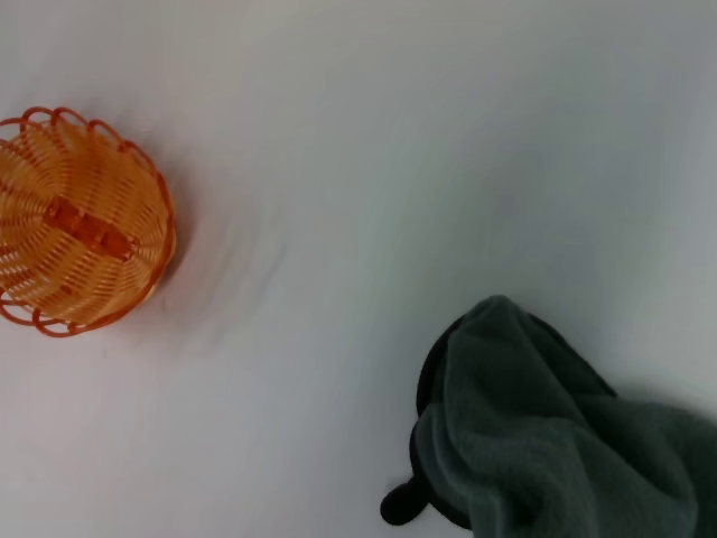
- spatial distance the surface at [234, 389] to the surface at [553, 83] (cm): 24.8
- distance between the surface at [363, 81] and the surface at [195, 290] (cm): 15.7
- the surface at [553, 83] camera distance (cm): 38.0
- the surface at [178, 75] camera distance (cm): 42.1
- the surface at [195, 290] distance from lens (cm): 41.6
- viewer distance to the surface at [170, 58] (cm): 42.3
